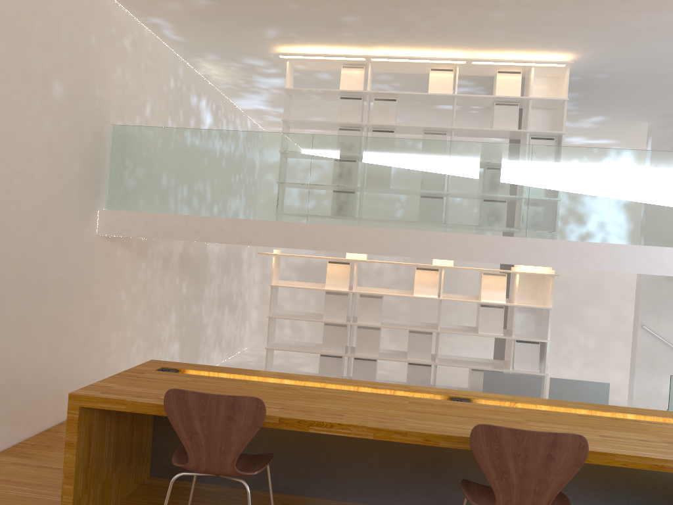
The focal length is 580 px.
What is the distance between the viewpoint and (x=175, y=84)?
651 cm

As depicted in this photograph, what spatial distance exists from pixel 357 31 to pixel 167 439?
4.02 m

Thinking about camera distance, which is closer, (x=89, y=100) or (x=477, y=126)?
(x=89, y=100)

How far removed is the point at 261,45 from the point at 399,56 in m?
1.43

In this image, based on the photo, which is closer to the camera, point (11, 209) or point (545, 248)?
point (11, 209)

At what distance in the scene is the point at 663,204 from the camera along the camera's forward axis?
4.63m

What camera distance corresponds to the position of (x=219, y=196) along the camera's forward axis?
16.6 feet

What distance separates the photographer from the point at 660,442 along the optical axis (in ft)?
7.34

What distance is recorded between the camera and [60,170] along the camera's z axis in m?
4.51

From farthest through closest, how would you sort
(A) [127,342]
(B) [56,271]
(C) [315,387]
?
(A) [127,342] > (B) [56,271] > (C) [315,387]

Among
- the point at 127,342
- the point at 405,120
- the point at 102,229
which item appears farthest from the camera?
the point at 405,120

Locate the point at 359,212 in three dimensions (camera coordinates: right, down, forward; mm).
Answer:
(192, -336, 4926)

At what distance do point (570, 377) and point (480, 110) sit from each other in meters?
4.80

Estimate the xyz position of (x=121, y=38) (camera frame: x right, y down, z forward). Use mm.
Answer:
(-1946, -1934, 5269)

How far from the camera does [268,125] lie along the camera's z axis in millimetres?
9965

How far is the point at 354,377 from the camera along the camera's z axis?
6.08 m

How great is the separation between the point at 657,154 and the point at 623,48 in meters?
1.34

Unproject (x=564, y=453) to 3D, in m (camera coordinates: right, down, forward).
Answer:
(0.76, 0.67, 1.95)

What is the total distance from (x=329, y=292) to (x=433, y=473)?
3.60 meters

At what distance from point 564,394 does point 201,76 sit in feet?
18.0

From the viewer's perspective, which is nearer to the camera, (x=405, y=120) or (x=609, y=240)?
(x=609, y=240)

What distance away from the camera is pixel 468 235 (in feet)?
15.4

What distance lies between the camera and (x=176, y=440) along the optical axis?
3.02 metres
